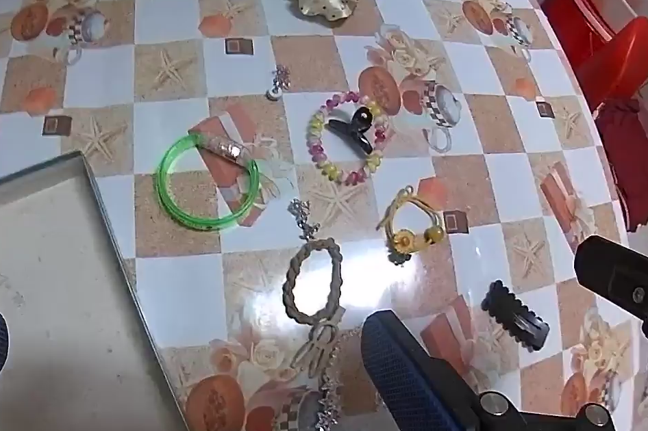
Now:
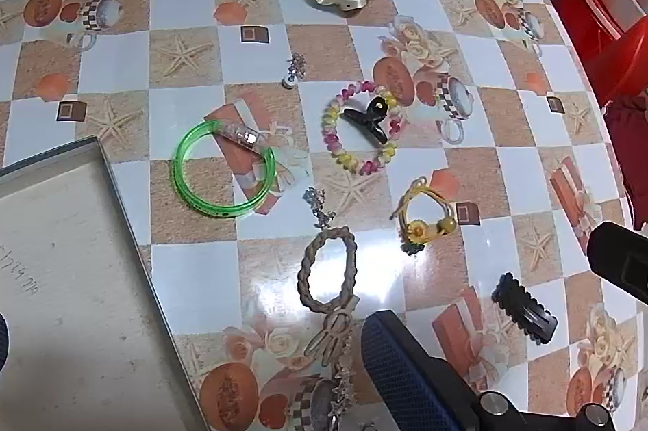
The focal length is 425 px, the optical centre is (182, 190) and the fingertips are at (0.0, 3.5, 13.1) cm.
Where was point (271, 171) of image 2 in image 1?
[256, 183]
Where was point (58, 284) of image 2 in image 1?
[45, 298]
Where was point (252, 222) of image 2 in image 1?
[236, 235]
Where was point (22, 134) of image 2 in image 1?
[9, 148]
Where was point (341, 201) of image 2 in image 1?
[326, 212]
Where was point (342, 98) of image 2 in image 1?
[326, 108]
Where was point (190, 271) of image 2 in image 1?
[174, 285]
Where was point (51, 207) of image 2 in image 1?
[38, 221]
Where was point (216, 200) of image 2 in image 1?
[201, 213]
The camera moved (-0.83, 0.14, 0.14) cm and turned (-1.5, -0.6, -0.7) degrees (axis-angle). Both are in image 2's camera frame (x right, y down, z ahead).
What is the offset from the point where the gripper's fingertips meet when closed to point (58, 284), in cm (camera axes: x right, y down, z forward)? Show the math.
Match in image 1: (45, 298)
Lens distortion: small
Without the rotation = (45, 298) rotated by (1.5, 0.6, 0.7) degrees = (50, 284)
Disparity in x = 50 - 58 = -8 px, too small to triangulate
Depth ≈ 29.5 cm
Right of the camera ≈ -9.0 cm
Down from the camera ≈ 6.9 cm
Offset = (right, down, depth) - fingertips = (-9.0, 6.9, 29.5) - (0.0, 3.5, 13.1) = (-9.0, 3.4, 16.4) cm
Between the fingers? no
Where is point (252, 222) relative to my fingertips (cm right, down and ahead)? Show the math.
Match in image 1: (236, 235)
Lens distortion: small
Without the rotation = (236, 235) rotated by (1.5, 0.6, 0.7) degrees = (240, 225)
Disparity in x = 240 - 252 = -12 px
Pixels from centre = 240 - 182 = 58 px
Depth = (focal length * move right - pixels from centre * move ahead) / disparity = (425 * (-0.83) - 58 * 0.14) / (-12) = (-352.75 - 8.12) / (-12) = -360.87 / (-12) = 30.1 cm
Right of the camera = (x - centre x) * depth / focal length = (252 - 182) * 30.1 / 425 = 5.0 cm
Down from the camera = (y - centre y) * depth / focal length = (222 - 190) * 30.1 / 425 = 2.3 cm
Offset = (right, down, depth) - fingertips = (5.0, 2.3, 30.1) - (0.0, 3.5, 13.1) = (5.0, -1.2, 17.0) cm
Between the fingers? no
